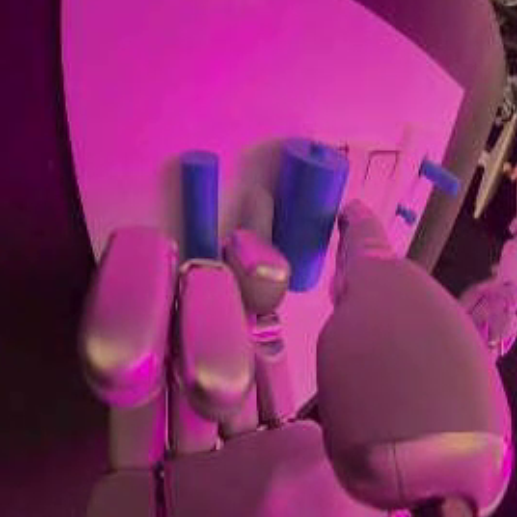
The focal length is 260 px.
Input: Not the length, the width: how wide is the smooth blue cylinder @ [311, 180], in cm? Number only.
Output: 2.8
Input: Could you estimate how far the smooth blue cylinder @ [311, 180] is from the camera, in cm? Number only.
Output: 10.6
